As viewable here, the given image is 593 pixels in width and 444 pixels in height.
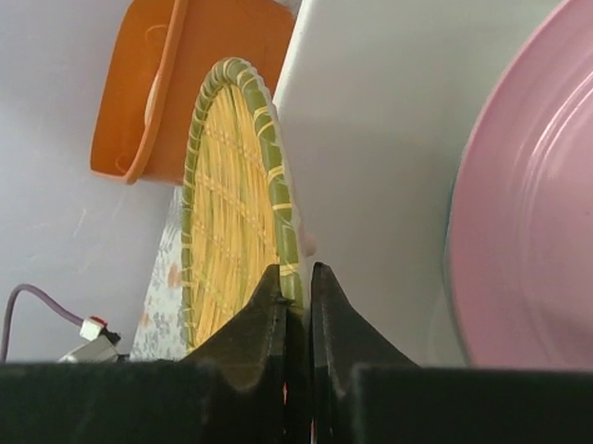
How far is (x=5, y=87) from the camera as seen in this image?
80.5 centimetres

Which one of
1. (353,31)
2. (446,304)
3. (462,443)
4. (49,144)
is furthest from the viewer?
(49,144)

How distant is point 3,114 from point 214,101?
2.539 feet

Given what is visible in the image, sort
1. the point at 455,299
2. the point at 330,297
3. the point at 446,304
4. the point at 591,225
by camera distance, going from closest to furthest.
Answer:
the point at 330,297 < the point at 591,225 < the point at 455,299 < the point at 446,304

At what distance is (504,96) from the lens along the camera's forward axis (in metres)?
0.193

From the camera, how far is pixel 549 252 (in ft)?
0.607

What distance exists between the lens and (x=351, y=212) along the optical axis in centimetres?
28.2

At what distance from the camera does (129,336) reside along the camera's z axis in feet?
3.299

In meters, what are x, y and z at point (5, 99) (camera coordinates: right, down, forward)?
(-0.480, -0.203, 0.810)

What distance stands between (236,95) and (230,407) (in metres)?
0.147

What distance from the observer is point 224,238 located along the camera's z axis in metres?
0.219

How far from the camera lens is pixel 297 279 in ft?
0.381

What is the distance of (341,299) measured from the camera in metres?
0.110

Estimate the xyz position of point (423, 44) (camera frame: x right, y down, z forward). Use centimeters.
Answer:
(7.1, -9.9, 26.8)

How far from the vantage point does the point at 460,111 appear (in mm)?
294

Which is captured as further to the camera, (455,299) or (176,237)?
(176,237)

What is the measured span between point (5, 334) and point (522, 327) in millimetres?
962

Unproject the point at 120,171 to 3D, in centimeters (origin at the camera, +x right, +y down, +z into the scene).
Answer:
(-27.5, -7.9, 77.2)

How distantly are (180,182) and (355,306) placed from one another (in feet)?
1.062

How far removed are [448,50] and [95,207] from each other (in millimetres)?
795

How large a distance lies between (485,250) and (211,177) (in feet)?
0.402

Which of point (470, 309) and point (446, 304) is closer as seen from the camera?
point (470, 309)

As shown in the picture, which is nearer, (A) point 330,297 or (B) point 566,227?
(A) point 330,297
